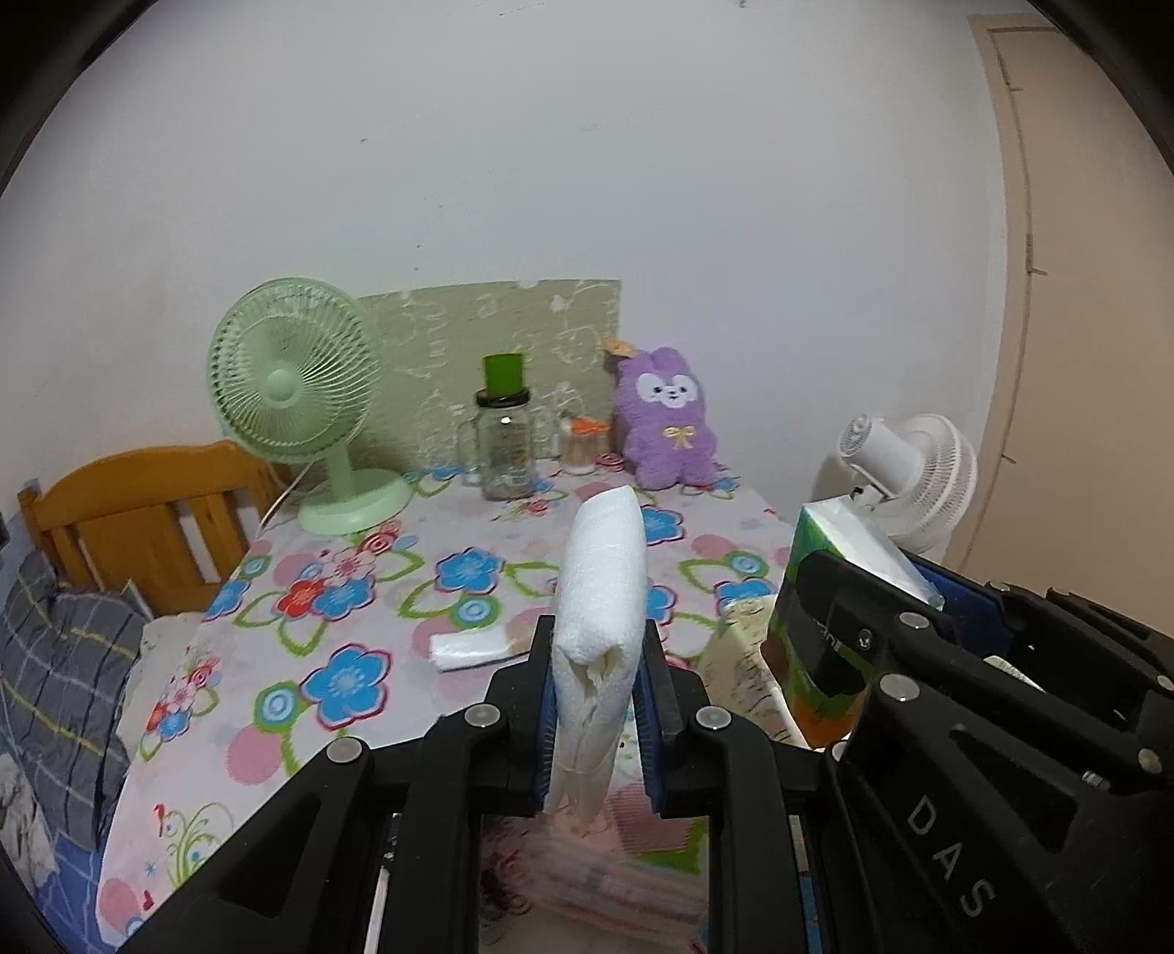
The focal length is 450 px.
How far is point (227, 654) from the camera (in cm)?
32.1
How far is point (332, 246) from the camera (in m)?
0.502
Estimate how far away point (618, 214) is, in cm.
57.5
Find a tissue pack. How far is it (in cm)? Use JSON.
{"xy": [821, 674], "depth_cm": 14.2}
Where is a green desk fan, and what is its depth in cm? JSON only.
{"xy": [291, 356], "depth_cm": 37.1}
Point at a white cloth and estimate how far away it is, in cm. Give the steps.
Location: (601, 597)
Edge pixels: (552, 649), (639, 655)
Apparent size = √((639 − 552)² + (655 − 649)²) = 87 px
Actual size ≈ 1.8 cm
Depth = focal length × actual size ÷ apparent size = 450 × 1.8 ÷ 87 = 9.3 cm
